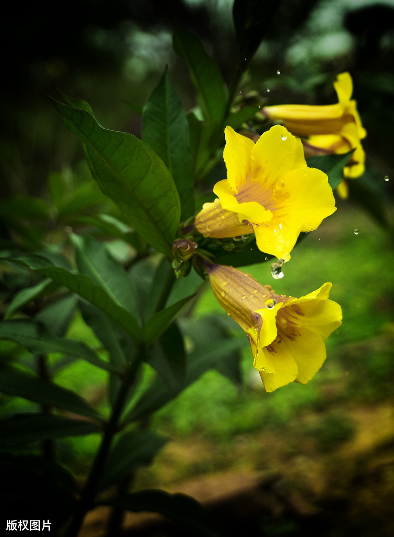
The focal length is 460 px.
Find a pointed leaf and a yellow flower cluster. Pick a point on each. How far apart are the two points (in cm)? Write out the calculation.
Pointed leaf: pixel (129, 177), depth ≈ 17.0 cm
Yellow flower cluster: pixel (276, 228), depth ≈ 16.2 cm
Offset in the image plane ≈ 5.7 cm
Depth offset = 17.0 − 16.2 = 0.8 cm
Distance = √(offset in the image plane² + depth offset²) = √(5.7² + 0.8²) = 5.8 cm
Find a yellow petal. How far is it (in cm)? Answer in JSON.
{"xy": [237, 156], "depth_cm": 15.8}
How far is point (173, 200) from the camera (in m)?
0.178
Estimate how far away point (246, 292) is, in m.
0.170
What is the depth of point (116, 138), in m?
0.160
